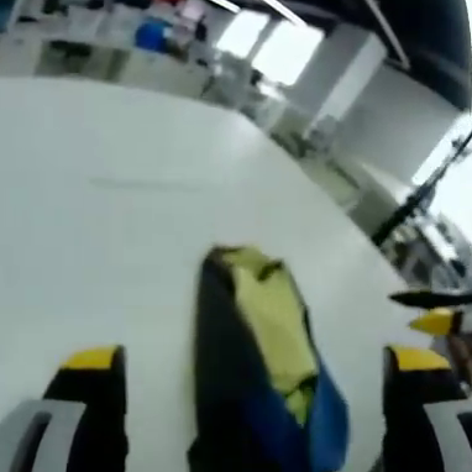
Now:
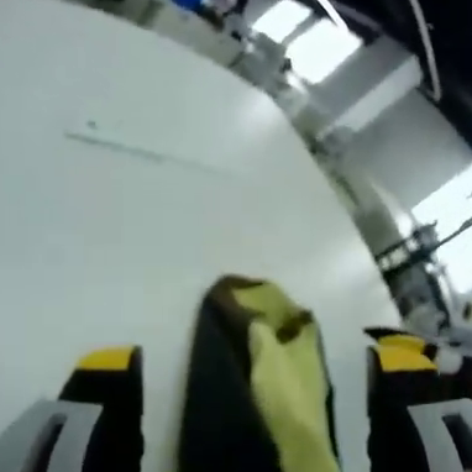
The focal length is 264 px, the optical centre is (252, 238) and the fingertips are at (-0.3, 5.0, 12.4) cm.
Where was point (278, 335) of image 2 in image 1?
[257, 278]
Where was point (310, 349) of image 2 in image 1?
[284, 285]
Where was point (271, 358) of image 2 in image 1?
[250, 288]
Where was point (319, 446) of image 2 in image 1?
[297, 341]
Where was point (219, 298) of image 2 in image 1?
[213, 259]
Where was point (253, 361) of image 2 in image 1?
[238, 289]
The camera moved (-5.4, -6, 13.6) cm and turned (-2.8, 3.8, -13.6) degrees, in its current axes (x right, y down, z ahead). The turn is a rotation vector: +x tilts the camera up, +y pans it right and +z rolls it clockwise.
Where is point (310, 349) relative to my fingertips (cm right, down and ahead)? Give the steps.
Match in image 1: (284, 285)
Lens distortion: too large to triangulate
Depth by eye ≈ 25.5 cm
Right of the camera ≈ 6.1 cm
Down from the camera ≈ 11.6 cm
Offset = (right, down, depth) - fingertips = (6.1, 11.6, 25.5) - (-0.3, 5.0, 12.4) = (6.4, 6.6, 13.1) cm
Between the fingers? no
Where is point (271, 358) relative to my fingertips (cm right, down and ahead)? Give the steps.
Match in image 1: (250, 288)
Lens distortion: too large to triangulate
Depth by eye ≈ 20.5 cm
Right of the camera ≈ 1.5 cm
Down from the camera ≈ 10.1 cm
Offset = (right, down, depth) - fingertips = (1.5, 10.1, 20.5) - (-0.3, 5.0, 12.4) = (1.8, 5.1, 8.1) cm
Between the fingers? no
